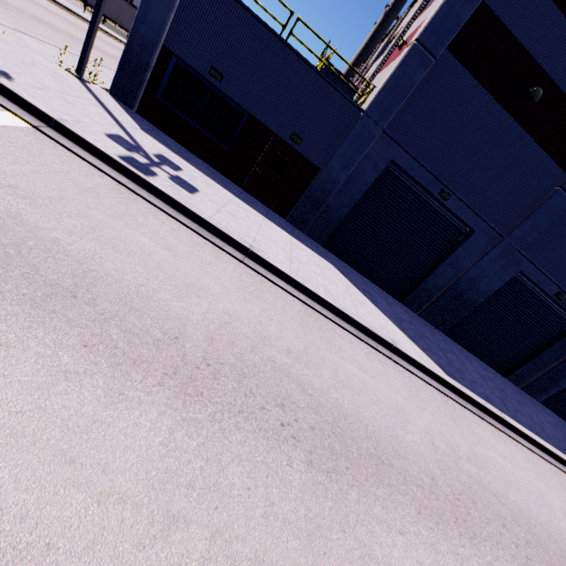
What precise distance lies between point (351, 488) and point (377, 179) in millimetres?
11113

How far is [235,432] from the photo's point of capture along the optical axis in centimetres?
331

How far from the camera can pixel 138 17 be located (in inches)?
370

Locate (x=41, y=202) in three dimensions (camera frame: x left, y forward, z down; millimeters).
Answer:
(3659, 4281, -1224)

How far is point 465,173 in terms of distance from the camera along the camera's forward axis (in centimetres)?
1124

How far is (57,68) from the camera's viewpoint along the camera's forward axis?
891 cm

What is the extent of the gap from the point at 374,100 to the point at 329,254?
5864mm

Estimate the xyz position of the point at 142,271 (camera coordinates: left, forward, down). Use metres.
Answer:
(2.22, 4.48, -0.17)

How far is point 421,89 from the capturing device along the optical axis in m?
10.1

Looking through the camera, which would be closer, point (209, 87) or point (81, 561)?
point (81, 561)

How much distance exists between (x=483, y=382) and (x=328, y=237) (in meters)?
8.72

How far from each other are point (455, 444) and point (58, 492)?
7.42 metres

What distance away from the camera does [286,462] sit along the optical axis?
343 cm

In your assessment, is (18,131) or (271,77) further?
(271,77)

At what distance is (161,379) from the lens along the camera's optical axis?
325 cm

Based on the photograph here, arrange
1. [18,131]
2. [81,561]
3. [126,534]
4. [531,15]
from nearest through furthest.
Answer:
[81,561]
[126,534]
[18,131]
[531,15]

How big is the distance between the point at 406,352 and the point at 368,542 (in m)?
5.88

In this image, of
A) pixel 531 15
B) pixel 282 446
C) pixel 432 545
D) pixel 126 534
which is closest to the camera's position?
pixel 126 534

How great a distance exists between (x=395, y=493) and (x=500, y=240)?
479 inches

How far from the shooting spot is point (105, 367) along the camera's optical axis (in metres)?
2.97

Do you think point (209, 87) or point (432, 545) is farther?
point (209, 87)

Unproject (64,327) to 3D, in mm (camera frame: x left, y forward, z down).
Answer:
(2343, 3029, 478)

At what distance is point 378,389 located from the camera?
623 cm
